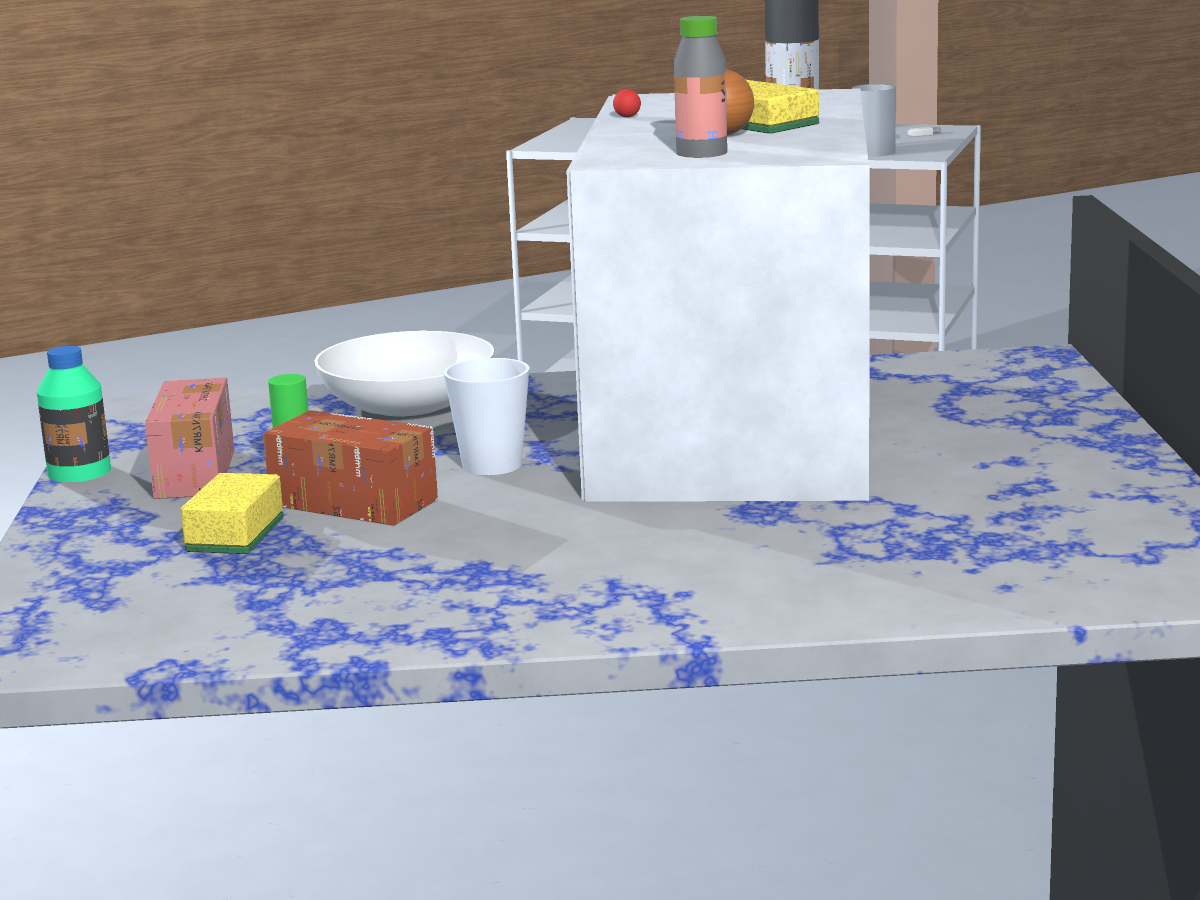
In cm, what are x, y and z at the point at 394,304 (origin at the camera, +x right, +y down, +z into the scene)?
(-52.1, -36.9, 529.9)

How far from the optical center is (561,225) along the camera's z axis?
11.569 ft

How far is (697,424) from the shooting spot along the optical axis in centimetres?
175.0

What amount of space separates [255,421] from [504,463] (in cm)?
31.0

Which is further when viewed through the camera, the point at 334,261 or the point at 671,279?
the point at 334,261

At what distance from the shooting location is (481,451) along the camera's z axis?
1.847 meters

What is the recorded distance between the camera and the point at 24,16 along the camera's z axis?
15.681 feet

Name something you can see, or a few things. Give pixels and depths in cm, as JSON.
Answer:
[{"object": "ball", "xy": [626, 103], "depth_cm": 190.3}, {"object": "sponge", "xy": [232, 513], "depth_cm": 168.8}]

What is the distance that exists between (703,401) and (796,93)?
11.61 inches

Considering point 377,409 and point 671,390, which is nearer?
point 671,390

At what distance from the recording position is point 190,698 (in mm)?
1477

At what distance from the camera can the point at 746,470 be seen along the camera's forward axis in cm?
175.9

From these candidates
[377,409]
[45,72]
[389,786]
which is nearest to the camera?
[377,409]

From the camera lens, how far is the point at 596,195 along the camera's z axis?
1695 mm

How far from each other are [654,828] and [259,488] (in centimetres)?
113.6

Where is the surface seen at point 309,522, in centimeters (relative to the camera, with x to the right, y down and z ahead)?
(-24.5, 6.1, 176.2)

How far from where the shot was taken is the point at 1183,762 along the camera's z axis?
6.128ft

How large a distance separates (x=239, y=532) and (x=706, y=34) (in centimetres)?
55.4
